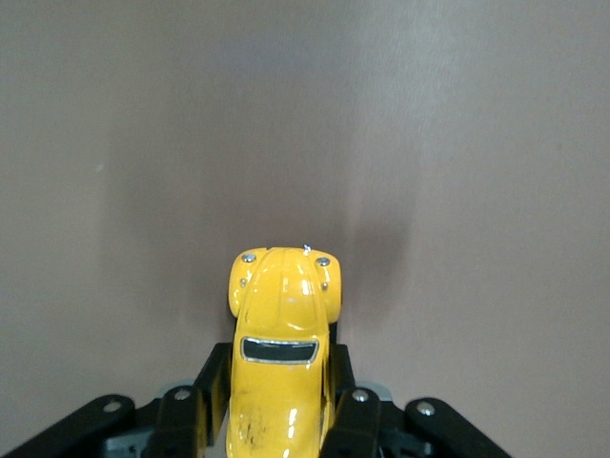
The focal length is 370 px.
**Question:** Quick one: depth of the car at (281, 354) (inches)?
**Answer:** It's 5.3 inches away.

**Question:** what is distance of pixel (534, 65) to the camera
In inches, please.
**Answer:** Maybe 6.5 inches.

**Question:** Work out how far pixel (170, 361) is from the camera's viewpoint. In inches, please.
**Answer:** Looks like 6.8 inches.

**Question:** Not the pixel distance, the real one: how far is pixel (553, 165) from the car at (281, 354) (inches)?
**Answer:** My estimate is 5.8 inches.

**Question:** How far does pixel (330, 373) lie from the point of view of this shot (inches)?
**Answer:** Looks like 5.5 inches.

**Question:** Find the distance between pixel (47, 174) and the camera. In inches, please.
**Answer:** It's about 6.7 inches away.

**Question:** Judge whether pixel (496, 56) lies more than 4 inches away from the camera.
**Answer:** yep

